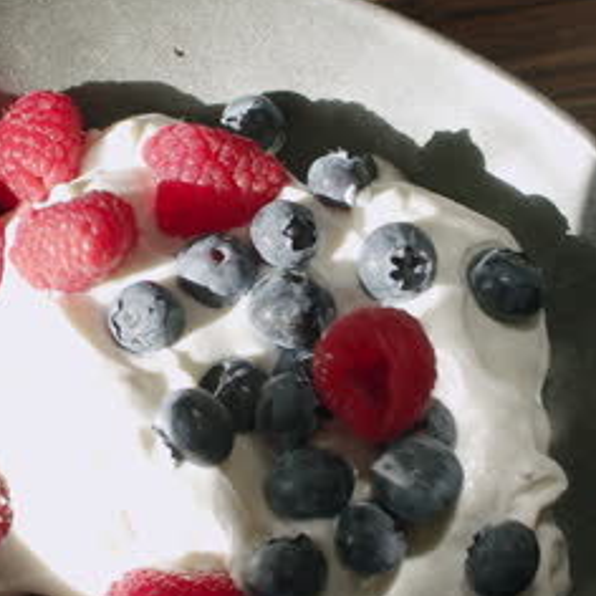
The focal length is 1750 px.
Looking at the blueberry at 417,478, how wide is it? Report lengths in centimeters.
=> 1.4 centimetres.
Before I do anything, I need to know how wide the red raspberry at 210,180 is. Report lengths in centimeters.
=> 1.8 centimetres.
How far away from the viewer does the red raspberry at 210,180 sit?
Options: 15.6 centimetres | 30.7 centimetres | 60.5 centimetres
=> 30.7 centimetres
